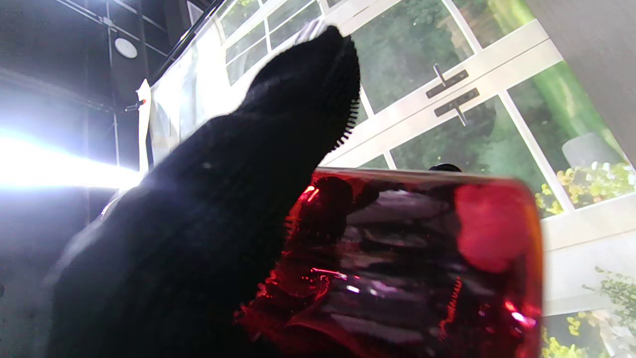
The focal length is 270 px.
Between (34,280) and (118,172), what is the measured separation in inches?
33.97

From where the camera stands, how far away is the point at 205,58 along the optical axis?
95.5cm

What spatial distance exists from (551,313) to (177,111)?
3.633ft

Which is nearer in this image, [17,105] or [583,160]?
[583,160]

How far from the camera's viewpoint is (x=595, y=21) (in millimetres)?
299

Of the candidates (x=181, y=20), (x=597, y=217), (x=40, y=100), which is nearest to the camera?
(x=597, y=217)

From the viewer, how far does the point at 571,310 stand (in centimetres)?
36.9

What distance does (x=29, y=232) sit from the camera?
5.691 feet

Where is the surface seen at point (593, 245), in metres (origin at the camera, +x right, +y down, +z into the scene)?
(0.388, 0.076, 0.366)

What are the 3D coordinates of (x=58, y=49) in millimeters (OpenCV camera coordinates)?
(-2071, -1156, 2188)

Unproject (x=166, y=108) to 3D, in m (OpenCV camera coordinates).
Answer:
(-0.542, -0.307, 1.019)

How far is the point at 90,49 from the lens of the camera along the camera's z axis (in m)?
2.42

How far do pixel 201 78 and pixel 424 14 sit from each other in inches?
28.50

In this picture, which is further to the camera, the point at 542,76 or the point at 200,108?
the point at 200,108

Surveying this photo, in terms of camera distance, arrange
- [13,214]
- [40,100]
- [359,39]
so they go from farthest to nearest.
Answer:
[40,100] → [13,214] → [359,39]

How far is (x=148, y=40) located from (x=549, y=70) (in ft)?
12.46

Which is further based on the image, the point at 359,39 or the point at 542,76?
the point at 359,39

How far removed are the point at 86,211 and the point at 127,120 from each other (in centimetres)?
83.3

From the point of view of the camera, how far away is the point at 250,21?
2.812 feet

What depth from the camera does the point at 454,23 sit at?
500 millimetres

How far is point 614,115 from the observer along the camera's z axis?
1.113 ft

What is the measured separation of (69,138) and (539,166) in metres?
2.67

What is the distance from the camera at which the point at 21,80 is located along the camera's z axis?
188.1cm
